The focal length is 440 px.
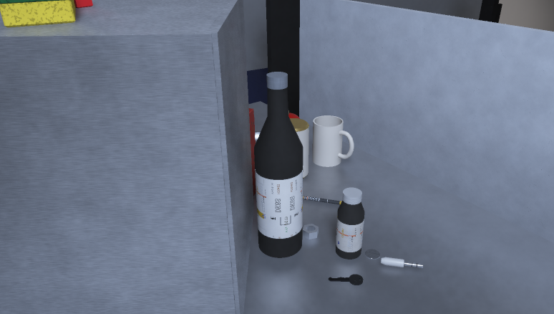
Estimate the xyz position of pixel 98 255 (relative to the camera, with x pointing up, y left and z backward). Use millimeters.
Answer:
(-119, 215, -533)

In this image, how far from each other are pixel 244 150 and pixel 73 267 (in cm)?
28.1

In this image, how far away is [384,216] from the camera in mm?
829

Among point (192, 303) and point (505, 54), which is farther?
point (505, 54)

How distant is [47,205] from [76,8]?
24.5 centimetres

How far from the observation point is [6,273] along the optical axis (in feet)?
1.79

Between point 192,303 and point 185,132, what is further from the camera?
point 192,303

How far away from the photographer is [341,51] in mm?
1282

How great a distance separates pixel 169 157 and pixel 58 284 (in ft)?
0.79

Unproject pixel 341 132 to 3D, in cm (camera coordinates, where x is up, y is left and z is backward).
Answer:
(5.5, -14.4, -97.3)

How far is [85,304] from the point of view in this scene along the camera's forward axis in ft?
1.87

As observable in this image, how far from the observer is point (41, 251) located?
53.1cm

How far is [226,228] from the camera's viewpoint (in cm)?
51.3

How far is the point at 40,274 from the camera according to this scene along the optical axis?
547mm

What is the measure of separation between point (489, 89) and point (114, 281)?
0.83 m

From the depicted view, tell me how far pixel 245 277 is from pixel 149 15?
1.271 ft

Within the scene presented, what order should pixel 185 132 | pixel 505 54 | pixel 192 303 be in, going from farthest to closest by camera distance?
pixel 505 54, pixel 192 303, pixel 185 132

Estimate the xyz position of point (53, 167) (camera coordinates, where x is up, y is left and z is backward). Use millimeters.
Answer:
(-11, 240, -478)

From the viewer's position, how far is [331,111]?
4.574ft

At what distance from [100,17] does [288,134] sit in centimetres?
28.9

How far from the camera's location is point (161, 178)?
0.48 metres

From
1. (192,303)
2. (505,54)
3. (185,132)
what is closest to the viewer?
(185,132)
